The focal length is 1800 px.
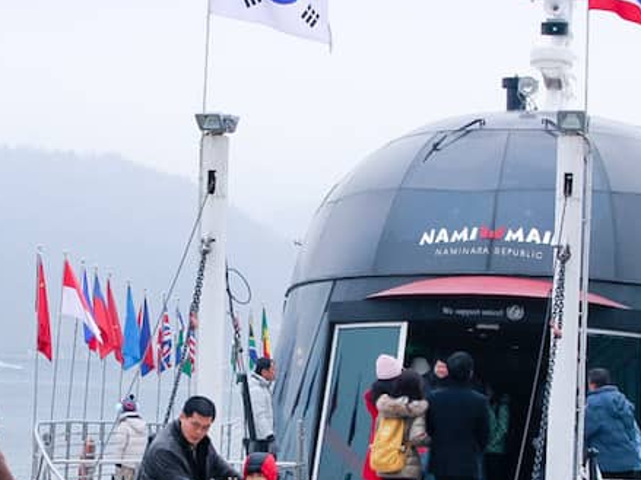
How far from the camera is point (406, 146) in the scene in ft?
64.5

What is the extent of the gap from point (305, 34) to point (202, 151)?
146 centimetres

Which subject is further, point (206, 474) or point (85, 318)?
point (85, 318)

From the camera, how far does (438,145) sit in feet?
63.5

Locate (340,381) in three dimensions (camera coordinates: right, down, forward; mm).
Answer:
(202, 1407, 17902)

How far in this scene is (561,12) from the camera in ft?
56.7

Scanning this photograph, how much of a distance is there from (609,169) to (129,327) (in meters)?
12.3

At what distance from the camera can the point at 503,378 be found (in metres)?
18.8

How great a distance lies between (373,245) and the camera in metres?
18.4

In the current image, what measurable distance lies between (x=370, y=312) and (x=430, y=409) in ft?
17.8

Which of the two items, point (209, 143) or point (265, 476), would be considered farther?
point (209, 143)

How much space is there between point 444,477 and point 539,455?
1132mm

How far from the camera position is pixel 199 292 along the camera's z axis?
547 inches

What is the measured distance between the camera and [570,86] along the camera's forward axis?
19.2 metres

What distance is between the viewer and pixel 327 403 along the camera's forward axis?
58.8 feet

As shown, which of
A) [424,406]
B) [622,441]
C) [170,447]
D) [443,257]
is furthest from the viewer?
[443,257]

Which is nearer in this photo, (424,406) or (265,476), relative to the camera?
(265,476)

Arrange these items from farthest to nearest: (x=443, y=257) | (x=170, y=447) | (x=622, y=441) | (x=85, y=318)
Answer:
(x=85, y=318) → (x=443, y=257) → (x=622, y=441) → (x=170, y=447)

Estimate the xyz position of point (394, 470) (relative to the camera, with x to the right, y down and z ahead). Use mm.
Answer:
(515, 1598, 12490)

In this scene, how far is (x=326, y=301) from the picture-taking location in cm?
1853

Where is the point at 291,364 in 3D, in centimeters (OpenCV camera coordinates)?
(-30, 129, 1866)

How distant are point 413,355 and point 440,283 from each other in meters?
0.79

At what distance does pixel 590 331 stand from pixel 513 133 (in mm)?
2729
